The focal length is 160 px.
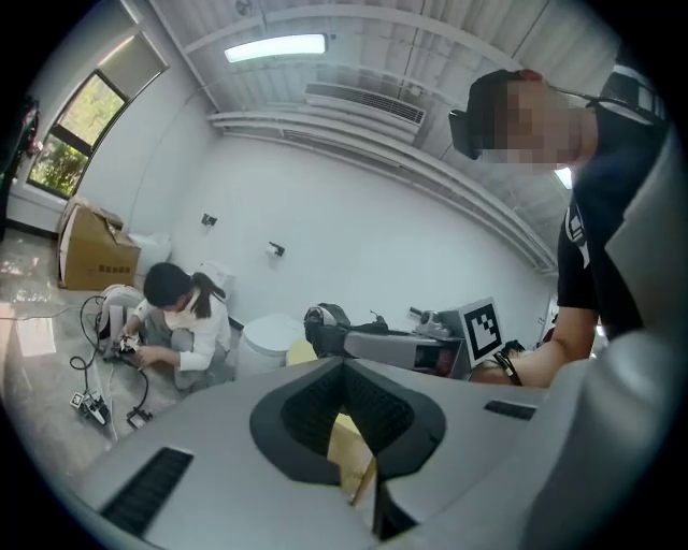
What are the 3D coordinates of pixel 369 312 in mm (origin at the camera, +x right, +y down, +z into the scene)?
(261, 359, 1565)

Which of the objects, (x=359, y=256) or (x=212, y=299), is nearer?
(x=212, y=299)

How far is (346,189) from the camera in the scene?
164.3 cm

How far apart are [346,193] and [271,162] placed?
102.9 centimetres

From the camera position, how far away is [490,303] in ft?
0.49

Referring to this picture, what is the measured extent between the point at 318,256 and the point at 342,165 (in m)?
1.09

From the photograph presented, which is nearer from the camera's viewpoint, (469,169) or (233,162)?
(469,169)

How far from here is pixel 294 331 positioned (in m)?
1.15

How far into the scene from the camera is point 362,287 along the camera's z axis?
1580mm

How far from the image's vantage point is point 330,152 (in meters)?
1.59

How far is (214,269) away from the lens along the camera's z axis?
1291mm

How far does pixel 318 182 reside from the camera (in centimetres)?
164.3

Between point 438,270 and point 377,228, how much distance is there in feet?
2.58

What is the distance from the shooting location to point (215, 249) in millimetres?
1562

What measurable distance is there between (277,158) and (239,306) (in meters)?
1.78

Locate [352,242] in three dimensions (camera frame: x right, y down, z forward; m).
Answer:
(0.094, -0.333, 1.606)
